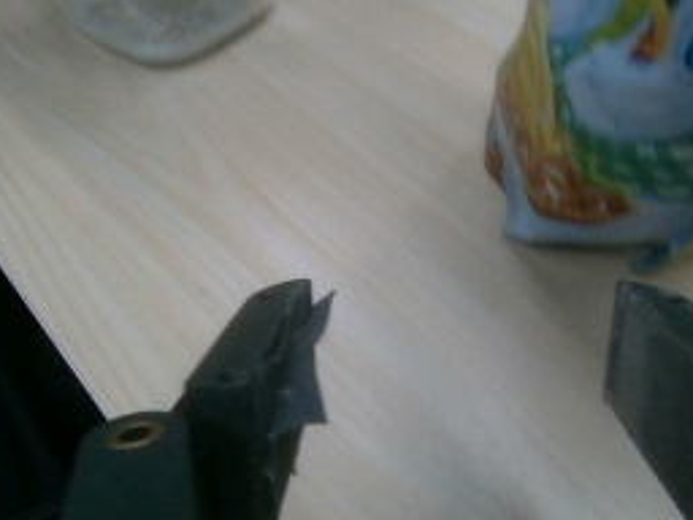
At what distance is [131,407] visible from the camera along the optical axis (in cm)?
15.7

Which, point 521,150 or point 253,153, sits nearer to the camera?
point 521,150

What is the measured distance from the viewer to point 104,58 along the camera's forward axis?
248mm

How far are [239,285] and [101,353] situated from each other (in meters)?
0.041

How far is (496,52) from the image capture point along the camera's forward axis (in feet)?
0.774

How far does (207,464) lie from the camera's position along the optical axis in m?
0.068

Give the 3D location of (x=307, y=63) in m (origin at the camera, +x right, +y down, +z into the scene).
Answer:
(-0.015, -0.077, 0.238)

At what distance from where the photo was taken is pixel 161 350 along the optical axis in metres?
0.166

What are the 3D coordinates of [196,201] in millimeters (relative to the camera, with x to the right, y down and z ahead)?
(-48, -19, 198)

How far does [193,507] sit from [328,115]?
0.181m

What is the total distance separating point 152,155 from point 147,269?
0.162 ft

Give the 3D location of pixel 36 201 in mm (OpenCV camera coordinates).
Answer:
(-100, -19, 203)

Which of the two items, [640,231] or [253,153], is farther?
[253,153]

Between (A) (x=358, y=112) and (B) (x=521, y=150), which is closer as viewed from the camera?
(B) (x=521, y=150)

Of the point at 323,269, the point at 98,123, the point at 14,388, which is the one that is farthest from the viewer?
the point at 14,388

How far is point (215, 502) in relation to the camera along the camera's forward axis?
0.225 ft

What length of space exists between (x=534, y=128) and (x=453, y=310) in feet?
0.178

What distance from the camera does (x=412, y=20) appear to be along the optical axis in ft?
0.828

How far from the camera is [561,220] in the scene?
15.6cm

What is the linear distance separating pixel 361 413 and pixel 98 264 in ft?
0.308

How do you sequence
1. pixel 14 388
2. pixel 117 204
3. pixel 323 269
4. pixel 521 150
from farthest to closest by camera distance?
pixel 14 388 → pixel 117 204 → pixel 323 269 → pixel 521 150

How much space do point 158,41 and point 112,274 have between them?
0.348ft

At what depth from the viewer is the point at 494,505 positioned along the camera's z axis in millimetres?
134
